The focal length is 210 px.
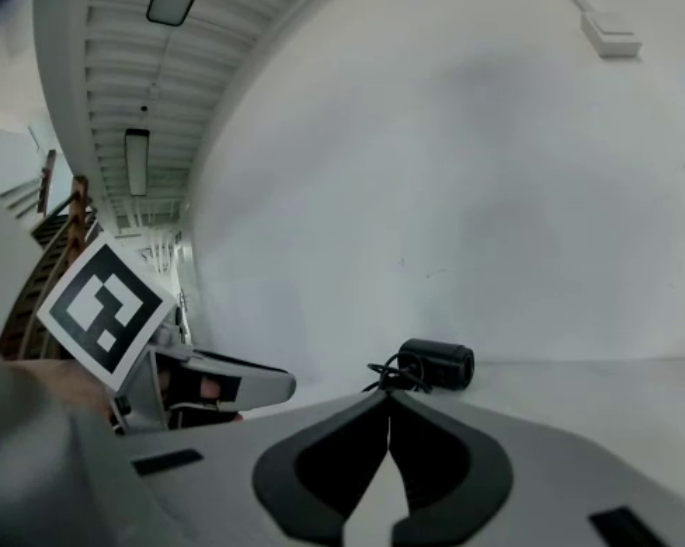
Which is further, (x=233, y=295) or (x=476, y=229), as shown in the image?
(x=233, y=295)

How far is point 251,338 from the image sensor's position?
3.589ft

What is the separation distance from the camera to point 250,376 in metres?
0.143

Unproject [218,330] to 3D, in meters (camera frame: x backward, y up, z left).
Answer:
(-1.626, -0.442, 1.015)

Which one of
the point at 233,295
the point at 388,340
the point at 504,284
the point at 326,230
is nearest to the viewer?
the point at 504,284

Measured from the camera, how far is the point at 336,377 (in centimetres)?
64.6

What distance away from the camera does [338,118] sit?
50.6 cm

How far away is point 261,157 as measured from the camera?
0.804m

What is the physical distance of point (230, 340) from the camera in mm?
1400

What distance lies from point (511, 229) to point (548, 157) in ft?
0.447

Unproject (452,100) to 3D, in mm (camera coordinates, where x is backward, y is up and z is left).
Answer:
(-305, 338, -192)

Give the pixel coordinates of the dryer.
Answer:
(437, 363)

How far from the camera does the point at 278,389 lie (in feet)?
0.510

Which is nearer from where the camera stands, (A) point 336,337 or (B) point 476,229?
(B) point 476,229

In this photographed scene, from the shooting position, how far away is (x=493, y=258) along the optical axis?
302 millimetres

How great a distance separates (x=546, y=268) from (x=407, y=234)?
0.871 feet

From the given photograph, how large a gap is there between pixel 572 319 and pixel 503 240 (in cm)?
18.0

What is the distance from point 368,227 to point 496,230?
27.3 cm
